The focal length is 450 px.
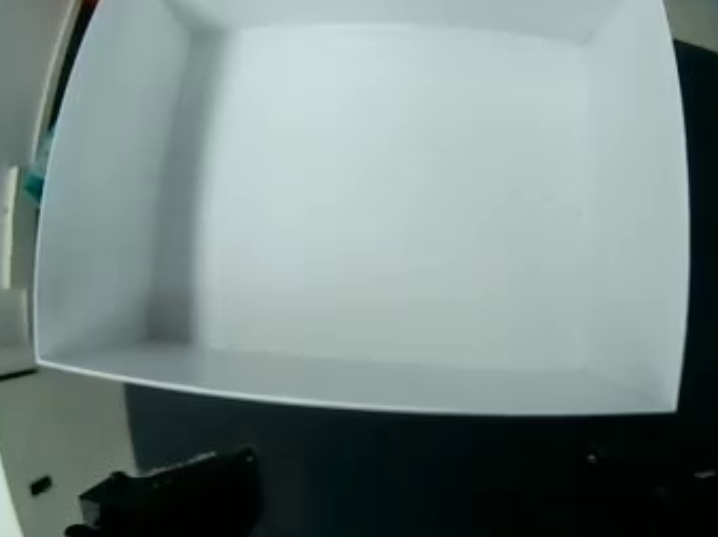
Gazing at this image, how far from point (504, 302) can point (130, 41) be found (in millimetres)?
360

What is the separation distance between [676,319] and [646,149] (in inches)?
4.30

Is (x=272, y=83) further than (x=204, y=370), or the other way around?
(x=272, y=83)

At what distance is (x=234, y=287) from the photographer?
0.357 metres

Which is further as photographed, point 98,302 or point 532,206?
point 532,206

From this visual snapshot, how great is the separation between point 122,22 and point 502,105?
310mm

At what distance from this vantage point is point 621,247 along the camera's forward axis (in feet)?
0.870

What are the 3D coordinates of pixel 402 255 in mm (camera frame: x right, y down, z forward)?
(33, -10, 343)

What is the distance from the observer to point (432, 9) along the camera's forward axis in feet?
1.070

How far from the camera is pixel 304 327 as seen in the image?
0.349m

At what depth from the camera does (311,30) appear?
36.3 centimetres

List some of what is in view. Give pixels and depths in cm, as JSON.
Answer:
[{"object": "white box", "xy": [406, 183], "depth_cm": 34.5}]

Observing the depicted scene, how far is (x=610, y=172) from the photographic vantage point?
0.938 ft

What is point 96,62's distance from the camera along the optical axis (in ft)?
0.831

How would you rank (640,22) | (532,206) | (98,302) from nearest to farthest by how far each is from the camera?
1. (640,22)
2. (98,302)
3. (532,206)

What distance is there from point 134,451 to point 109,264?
18.4cm

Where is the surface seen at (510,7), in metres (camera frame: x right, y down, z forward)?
(0.114, -0.214, 0.304)

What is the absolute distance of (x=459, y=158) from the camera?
1.121 feet
